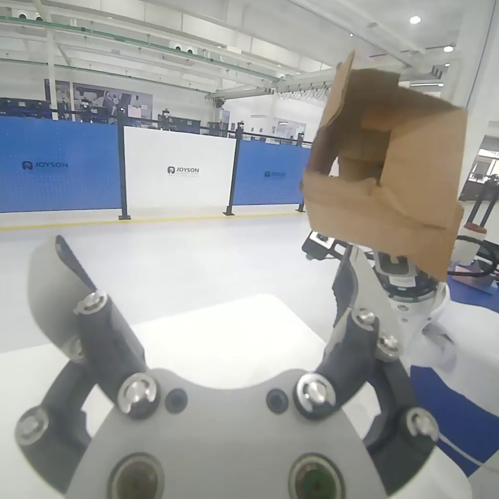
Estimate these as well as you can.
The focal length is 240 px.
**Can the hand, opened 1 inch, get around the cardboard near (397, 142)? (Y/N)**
N

